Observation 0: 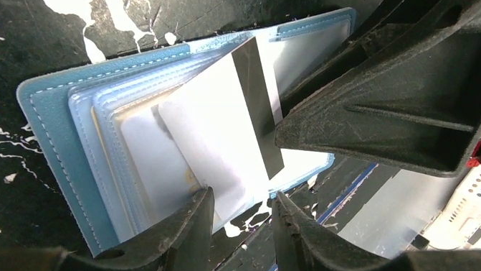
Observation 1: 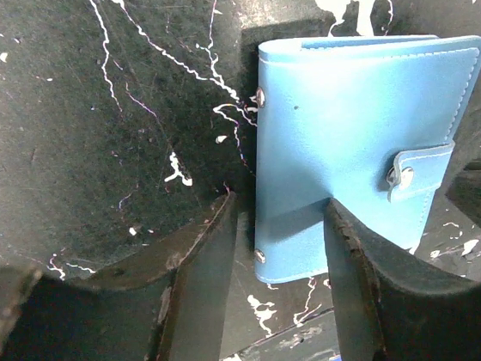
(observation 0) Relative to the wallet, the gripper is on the right.
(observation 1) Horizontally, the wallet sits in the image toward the right.
